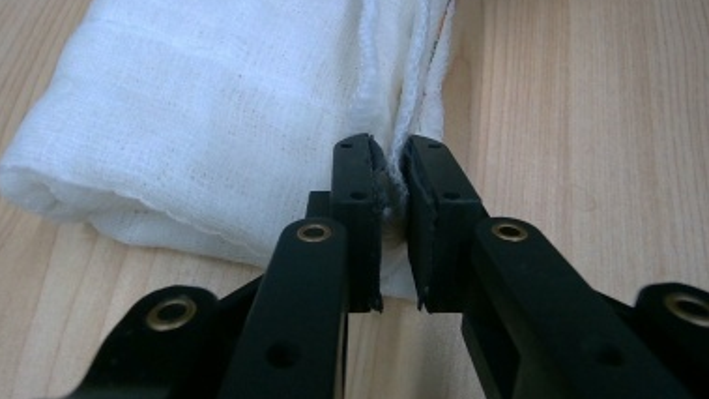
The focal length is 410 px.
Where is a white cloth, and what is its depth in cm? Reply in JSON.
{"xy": [238, 59], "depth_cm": 11.7}
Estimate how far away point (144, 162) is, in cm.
10.0
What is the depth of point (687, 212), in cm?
12.4
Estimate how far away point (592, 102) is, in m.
0.141
